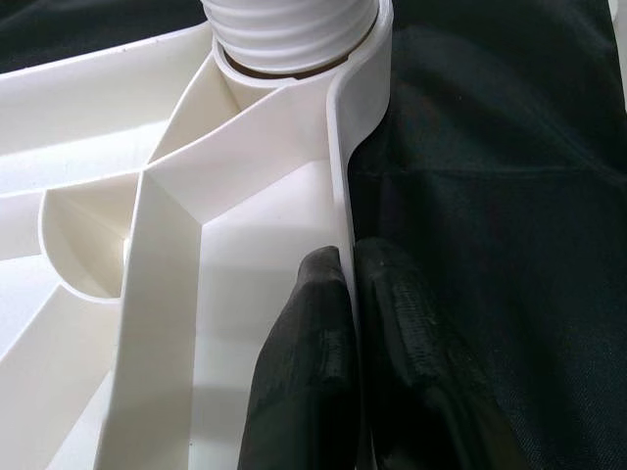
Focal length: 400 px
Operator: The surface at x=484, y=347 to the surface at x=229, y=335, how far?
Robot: About 7.3 cm.
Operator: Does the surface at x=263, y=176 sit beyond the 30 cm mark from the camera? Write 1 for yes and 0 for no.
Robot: 0
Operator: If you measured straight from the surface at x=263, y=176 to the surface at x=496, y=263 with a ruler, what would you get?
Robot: About 7.9 cm.
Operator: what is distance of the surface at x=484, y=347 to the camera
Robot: About 10.2 cm.
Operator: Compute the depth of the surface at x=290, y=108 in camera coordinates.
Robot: About 11.6 cm.
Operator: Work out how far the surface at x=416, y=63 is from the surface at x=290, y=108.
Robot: About 6.5 cm.
